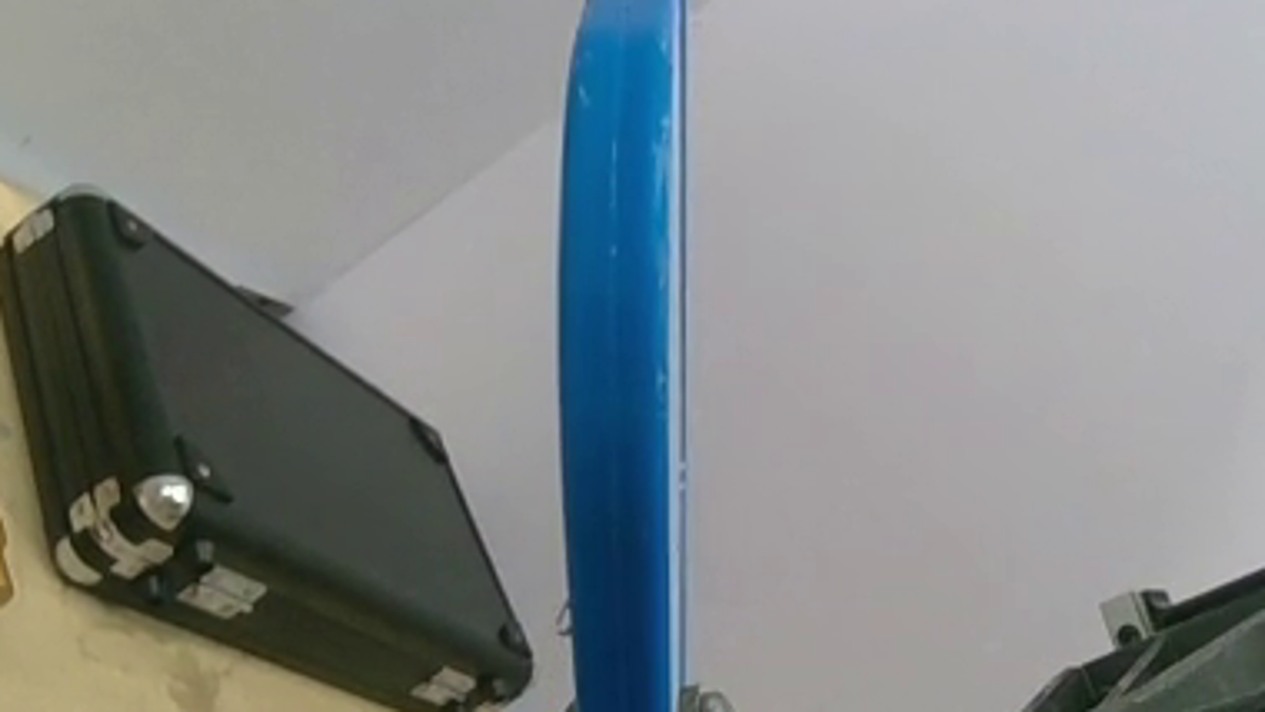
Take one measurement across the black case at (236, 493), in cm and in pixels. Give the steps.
True size ≈ 31.4 cm
Edges: (7, 330), (517, 693)
Size in pixels = √((517 - 7)² + (693 - 330)²) = 626 px
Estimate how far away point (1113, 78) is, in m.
0.842
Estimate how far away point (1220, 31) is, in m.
0.830
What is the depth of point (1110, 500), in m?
0.796
